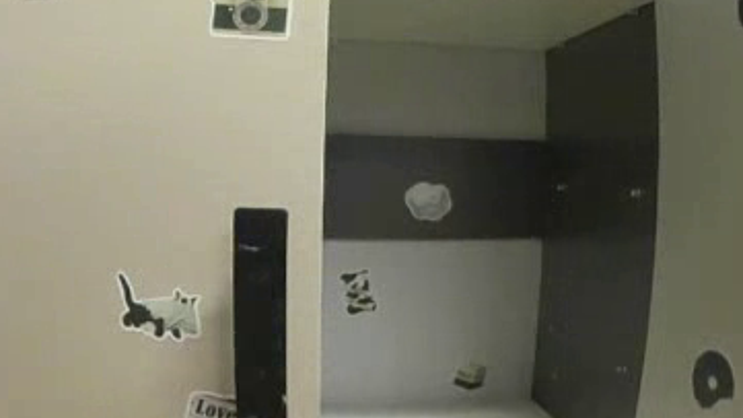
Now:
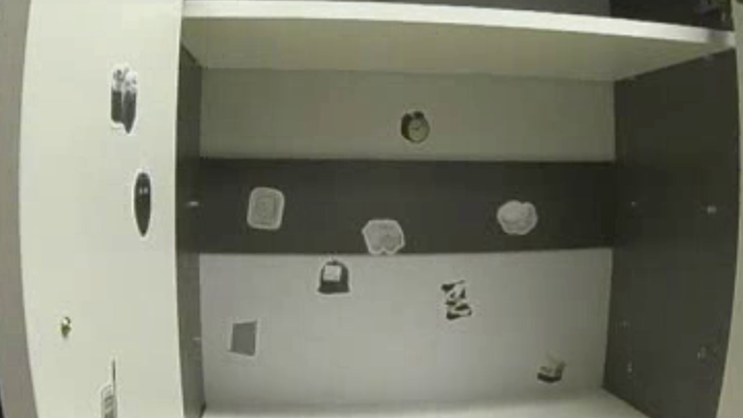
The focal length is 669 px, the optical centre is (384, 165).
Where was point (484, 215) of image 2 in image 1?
[392, 197]
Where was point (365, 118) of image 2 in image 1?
hidden
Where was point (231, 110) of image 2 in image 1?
hidden
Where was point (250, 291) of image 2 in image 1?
hidden
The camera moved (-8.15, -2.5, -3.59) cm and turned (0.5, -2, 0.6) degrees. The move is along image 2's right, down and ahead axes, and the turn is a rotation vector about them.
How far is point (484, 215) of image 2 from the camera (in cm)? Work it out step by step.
Match in image 1: (392, 197)
Lens distortion: small
Without the rotation = (392, 197) rotated by (-0.5, 2, -0.6) degrees = (416, 203)
Parallax in x = 416 − 484 = -68 px
Pixels from centre = 416 − 384 = 32 px
Depth = (focal length × move right − pixels from centre × move ahead) ÷ parallax = (669 × (-8.15) − 32 × (-3.59)) ÷ (-68) = (-5452.35 − (-114.88)) ÷ (-68) = -5337.47 ÷ (-68) = 78.5 cm
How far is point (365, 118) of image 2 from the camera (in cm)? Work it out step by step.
Match in image 1: hidden, so can't triangulate
Depth by eye ≈ 76.7 cm
